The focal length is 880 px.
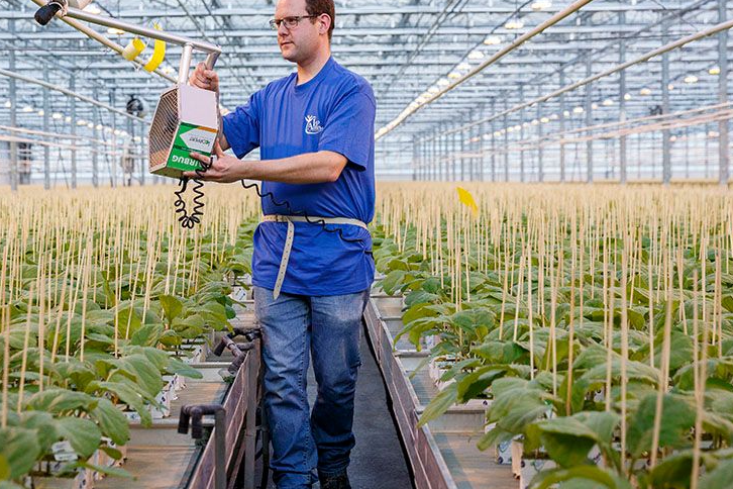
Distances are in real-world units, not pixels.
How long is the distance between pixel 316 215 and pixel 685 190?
10710mm

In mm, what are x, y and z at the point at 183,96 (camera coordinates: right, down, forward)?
(-447, -361, 2110)

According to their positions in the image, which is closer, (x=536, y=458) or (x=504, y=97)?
(x=536, y=458)

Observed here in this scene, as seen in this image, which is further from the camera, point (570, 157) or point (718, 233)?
point (570, 157)

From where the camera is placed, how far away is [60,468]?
1.75 metres

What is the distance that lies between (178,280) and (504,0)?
43.5ft

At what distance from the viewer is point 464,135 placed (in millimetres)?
39483

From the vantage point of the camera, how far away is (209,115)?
7.19 ft

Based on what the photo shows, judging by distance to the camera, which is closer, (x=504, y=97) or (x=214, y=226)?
(x=214, y=226)

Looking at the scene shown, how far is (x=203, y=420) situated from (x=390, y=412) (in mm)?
1987

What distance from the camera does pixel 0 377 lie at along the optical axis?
1.88 m

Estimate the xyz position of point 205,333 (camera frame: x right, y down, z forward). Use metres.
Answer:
(-0.59, 0.33, 3.16)

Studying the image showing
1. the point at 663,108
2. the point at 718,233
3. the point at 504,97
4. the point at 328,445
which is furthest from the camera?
the point at 504,97

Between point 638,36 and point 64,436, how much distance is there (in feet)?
56.5

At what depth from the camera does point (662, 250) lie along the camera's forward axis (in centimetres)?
367

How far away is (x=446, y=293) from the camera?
11.7 ft

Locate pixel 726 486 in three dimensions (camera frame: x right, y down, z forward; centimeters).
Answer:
(46, 31, 117)

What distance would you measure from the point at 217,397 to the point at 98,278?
976 millimetres

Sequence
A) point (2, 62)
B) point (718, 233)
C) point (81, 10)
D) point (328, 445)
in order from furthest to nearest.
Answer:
point (2, 62)
point (718, 233)
point (328, 445)
point (81, 10)

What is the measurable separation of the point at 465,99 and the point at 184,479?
2916 cm

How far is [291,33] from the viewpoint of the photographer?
2.44 metres

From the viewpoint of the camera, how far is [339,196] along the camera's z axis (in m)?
2.58

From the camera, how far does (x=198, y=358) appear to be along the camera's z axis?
9.89 feet
